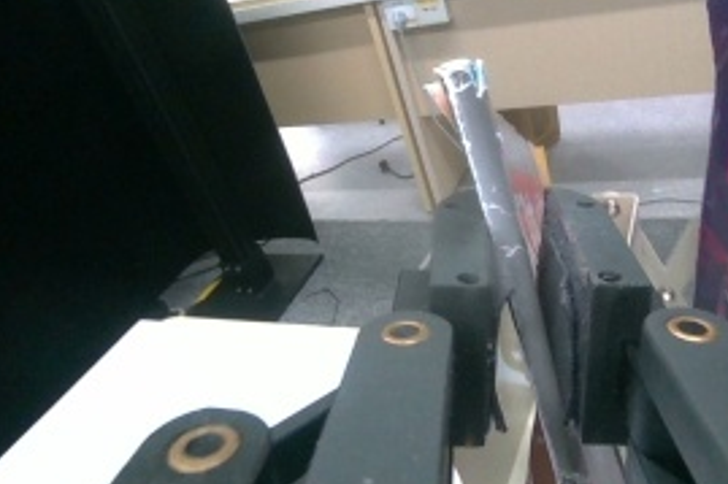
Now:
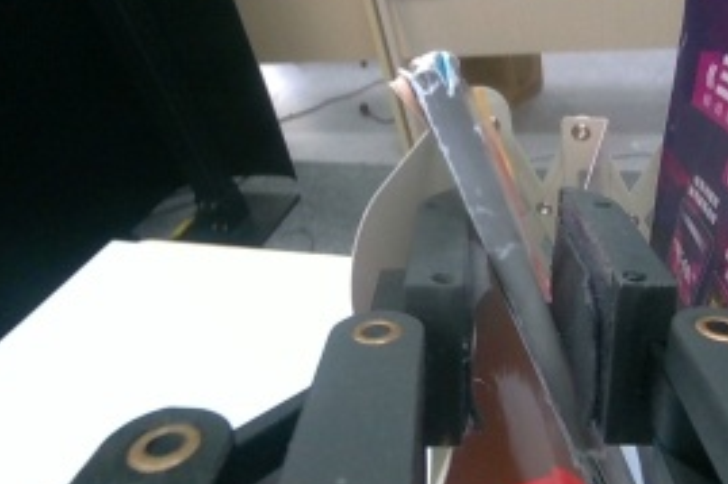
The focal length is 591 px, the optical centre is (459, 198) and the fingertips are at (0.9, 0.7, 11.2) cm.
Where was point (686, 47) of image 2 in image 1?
[718, 126]
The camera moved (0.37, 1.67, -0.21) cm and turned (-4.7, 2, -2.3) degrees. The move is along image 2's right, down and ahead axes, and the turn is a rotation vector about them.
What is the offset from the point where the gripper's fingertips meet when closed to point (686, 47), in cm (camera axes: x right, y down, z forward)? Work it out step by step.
Match in image 1: (718, 126)
Lens distortion: small
Without the rotation = (718, 126) rotated by (4.7, -2, 2.3) degrees = (700, 88)
Parallax in y = 88 − 47 = 41 px
Pixels from centre = 88 − 198 = -110 px
Depth = (focal length × move down − pixels from centre × move ahead) / parallax = (591 × 1.67 − (-110) × (-0.21)) / 41 = (986.97 − 23.1) / 41 = 963.87 / 41 = 23.5 cm
Right of the camera = (x − centre x) × depth / focal length = (686 − 459) × 23.5 / 591 = 9.0 cm
Down from the camera = (y − centre y) × depth / focal length = (47 − 198) × 23.5 / 591 = -6.0 cm
Offset = (right, down, depth) − fingertips = (9.0, -6.0, 23.5) − (0.9, 0.7, 11.2) = (8.1, -6.7, 12.3) cm
If I closed now, would that point be between the fingertips? no
